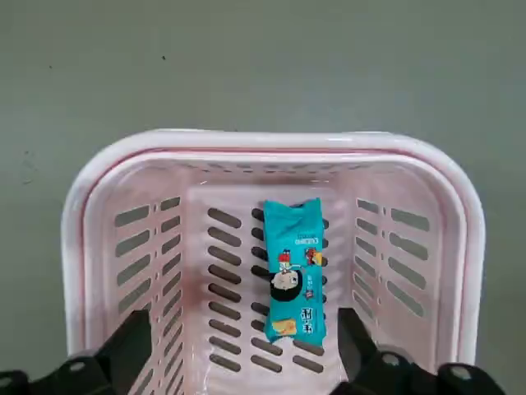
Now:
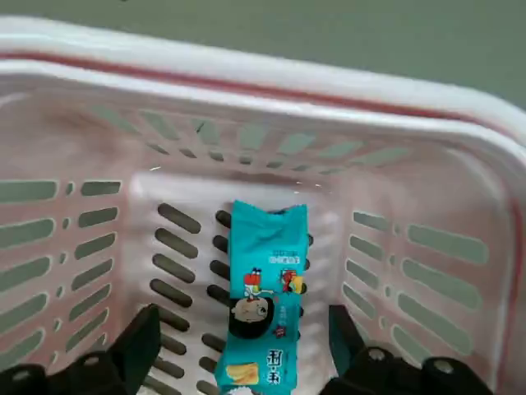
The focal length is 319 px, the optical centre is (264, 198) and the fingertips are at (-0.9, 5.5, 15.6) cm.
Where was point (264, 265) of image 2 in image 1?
[292, 246]
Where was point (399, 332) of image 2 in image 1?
[390, 284]
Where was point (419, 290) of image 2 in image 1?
[399, 253]
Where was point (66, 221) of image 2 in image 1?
[155, 230]
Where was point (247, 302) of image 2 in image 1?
[282, 274]
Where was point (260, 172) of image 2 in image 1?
[282, 176]
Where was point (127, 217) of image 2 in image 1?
[187, 221]
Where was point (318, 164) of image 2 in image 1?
[323, 169]
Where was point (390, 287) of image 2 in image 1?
[383, 253]
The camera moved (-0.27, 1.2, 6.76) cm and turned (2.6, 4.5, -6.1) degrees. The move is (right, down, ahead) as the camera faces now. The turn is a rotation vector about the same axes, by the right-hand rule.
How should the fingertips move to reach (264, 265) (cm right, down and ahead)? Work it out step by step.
In image 1: (292, 246)
Lens distortion: small
Without the rotation = (292, 246) rotated by (-2.6, -4.5, 6.1) degrees = (261, 262)
Disparity in x = 261 − 264 = -3 px, too small to triangulate
Depth by eye ≈ 19.8 cm
Right of the camera = (x − centre x) × depth / focal length = (264 − 264) × 19.8 / 319 = 0.0 cm
Down from the camera = (y − centre y) × depth / focal length = (265 − 198) × 19.8 / 319 = 4.2 cm
From the fingertips = (right, down, depth) − fingertips = (0.0, 4.2, 19.8) − (-0.9, 5.5, 15.6) = (0.9, -1.3, 4.2) cm
Between the fingers? no
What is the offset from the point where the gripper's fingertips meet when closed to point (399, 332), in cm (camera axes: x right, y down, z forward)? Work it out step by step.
In image 1: (390, 284)
Lens distortion: small
Without the rotation = (390, 284) rotated by (-2.6, -4.5, 6.1) degrees = (353, 309)
Disparity in x = 353 − 399 = -46 px
Pixels from centre = 353 − 264 = 89 px
Depth = (focal length × move right − pixels from centre × move ahead) / disparity = (319 × (-0.27) − 89 × 6.76) / (-46) = (-86.13 − 601.64) / (-46) = -687.77 / (-46) = 15.0 cm
Right of the camera = (x − centre x) × depth / focal length = (399 − 264) × 15.0 / 319 = 6.3 cm
Down from the camera = (y − centre y) × depth / focal length = (332 − 198) × 15.0 / 319 = 6.3 cm
From the fingertips = (right, down, depth) − fingertips = (6.3, 6.3, 15.0) − (-0.9, 5.5, 15.6) = (7.2, 0.8, -0.6) cm
Between the fingers? no
